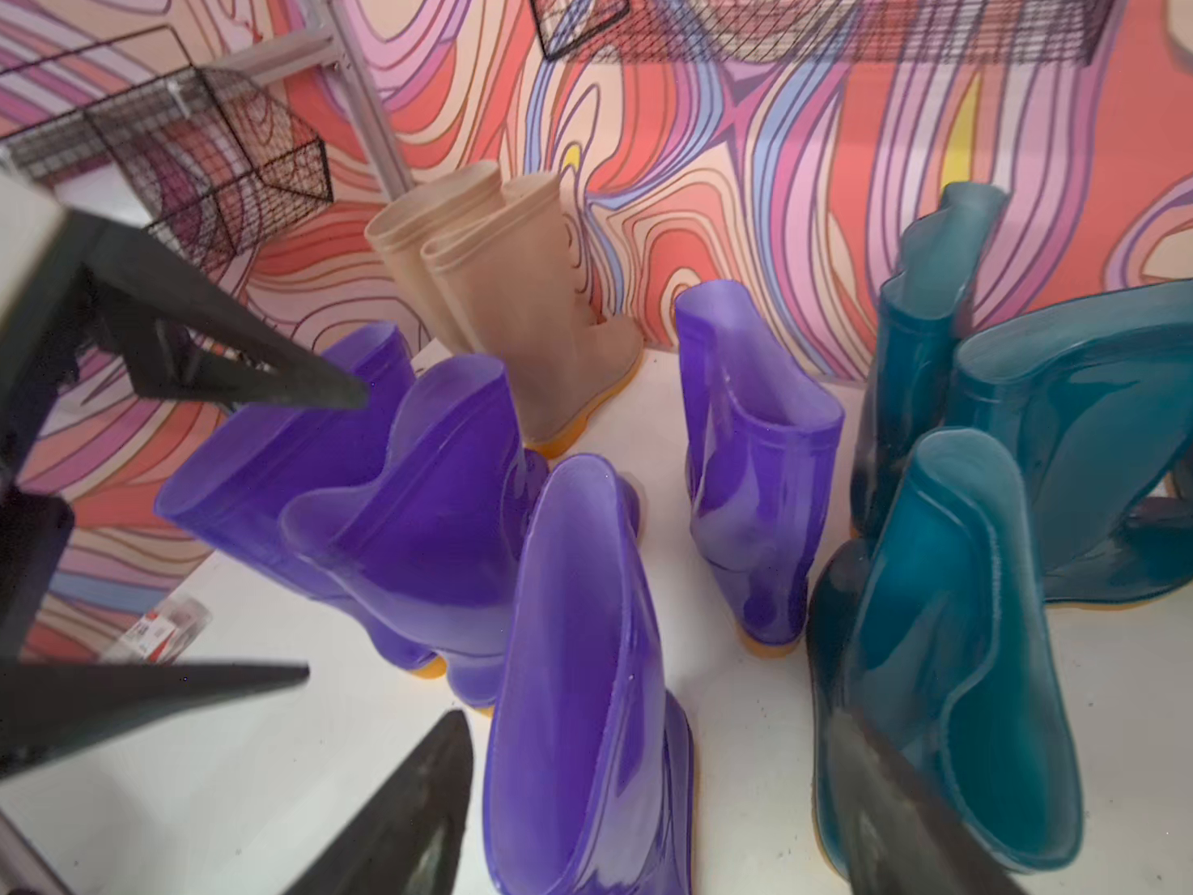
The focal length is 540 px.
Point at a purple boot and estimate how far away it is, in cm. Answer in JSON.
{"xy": [420, 537], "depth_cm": 31.5}
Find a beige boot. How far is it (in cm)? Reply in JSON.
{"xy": [501, 267], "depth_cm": 51.0}
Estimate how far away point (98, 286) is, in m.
0.162
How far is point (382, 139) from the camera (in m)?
0.774
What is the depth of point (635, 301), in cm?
79.6
